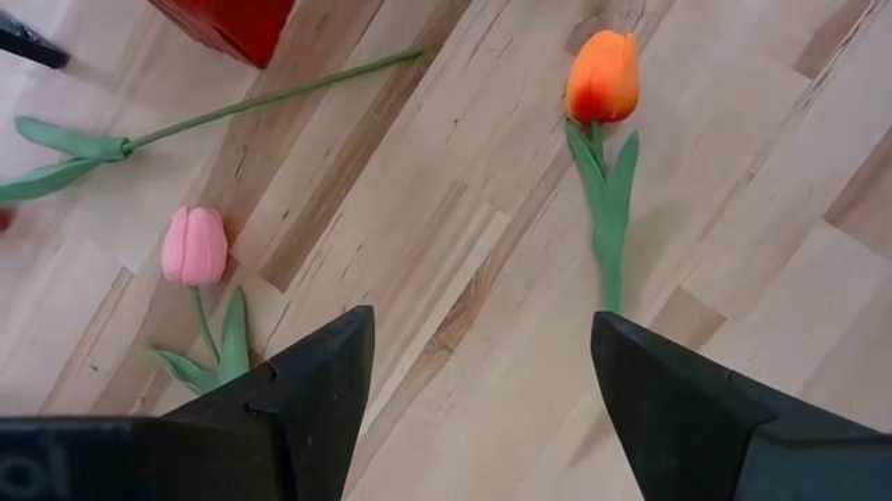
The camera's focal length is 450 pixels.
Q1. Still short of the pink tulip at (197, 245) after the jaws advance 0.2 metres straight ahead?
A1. No.

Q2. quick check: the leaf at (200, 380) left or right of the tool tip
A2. Left.

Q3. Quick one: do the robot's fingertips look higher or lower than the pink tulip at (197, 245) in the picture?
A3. Lower.

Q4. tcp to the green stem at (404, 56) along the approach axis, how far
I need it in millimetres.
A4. 189 millimetres.

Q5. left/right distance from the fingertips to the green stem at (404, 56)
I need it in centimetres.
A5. Left by 3.7 centimetres.

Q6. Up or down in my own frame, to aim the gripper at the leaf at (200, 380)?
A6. Down.

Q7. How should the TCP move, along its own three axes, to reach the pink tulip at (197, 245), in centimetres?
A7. Left by 15.1 centimetres, down by 2.6 centimetres, forward by 14.0 centimetres.

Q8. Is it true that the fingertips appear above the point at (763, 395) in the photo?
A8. Yes.

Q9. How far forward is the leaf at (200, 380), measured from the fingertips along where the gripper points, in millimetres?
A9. 136 millimetres.

